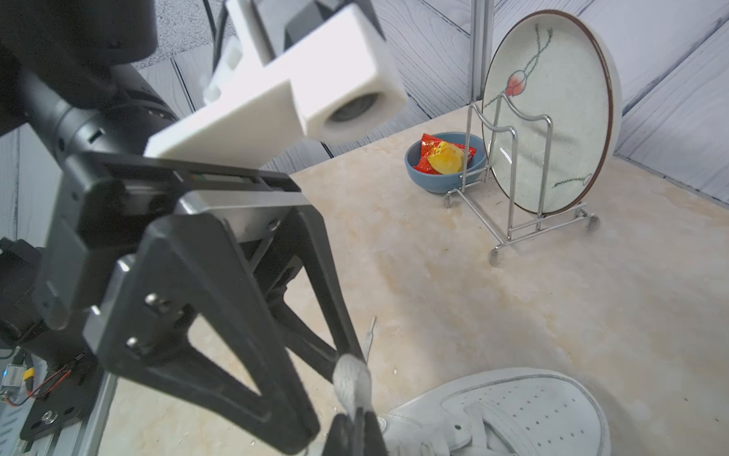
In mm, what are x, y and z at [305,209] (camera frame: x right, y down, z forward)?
(-26, -7, 135)

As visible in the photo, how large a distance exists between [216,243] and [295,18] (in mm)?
63

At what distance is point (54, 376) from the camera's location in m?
0.33

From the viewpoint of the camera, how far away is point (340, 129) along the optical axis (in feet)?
0.32

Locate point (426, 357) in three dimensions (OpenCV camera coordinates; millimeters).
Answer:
(58, 115, 288)

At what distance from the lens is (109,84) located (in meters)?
0.12

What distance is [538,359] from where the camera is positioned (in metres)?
0.27

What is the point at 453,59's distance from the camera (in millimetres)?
662

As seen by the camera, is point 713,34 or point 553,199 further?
point 713,34

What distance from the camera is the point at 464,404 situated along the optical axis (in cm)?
20.9

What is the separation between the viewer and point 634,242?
33.3 centimetres

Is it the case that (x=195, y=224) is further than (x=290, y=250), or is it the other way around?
(x=290, y=250)

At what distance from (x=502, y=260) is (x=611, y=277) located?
99 millimetres

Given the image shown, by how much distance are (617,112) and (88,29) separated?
31.5 cm

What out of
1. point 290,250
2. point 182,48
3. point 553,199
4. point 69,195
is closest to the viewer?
point 69,195

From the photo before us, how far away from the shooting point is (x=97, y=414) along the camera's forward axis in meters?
0.31

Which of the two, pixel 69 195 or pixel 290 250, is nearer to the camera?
pixel 69 195

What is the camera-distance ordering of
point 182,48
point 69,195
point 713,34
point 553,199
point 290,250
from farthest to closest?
point 182,48
point 713,34
point 553,199
point 290,250
point 69,195

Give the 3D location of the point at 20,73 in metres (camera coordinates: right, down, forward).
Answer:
(-0.151, -0.063, 0.133)

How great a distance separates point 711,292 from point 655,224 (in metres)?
0.08

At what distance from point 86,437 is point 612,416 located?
0.48 meters

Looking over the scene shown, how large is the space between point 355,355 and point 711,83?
47.4 cm

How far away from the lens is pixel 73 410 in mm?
309
